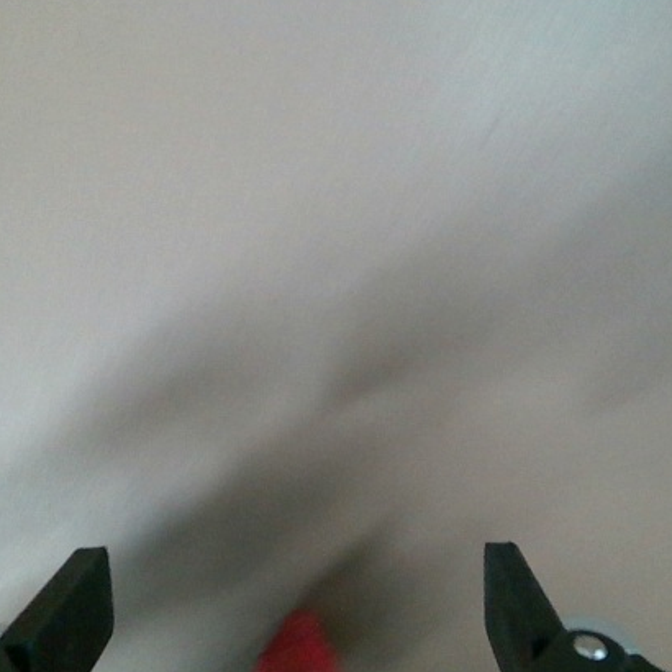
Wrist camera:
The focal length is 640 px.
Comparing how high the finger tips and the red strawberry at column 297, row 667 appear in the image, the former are higher.
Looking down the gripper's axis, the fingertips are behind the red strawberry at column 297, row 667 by 0.067 meters.
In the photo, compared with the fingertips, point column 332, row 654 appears lower.
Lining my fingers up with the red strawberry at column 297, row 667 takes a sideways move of 0.005 meters left.
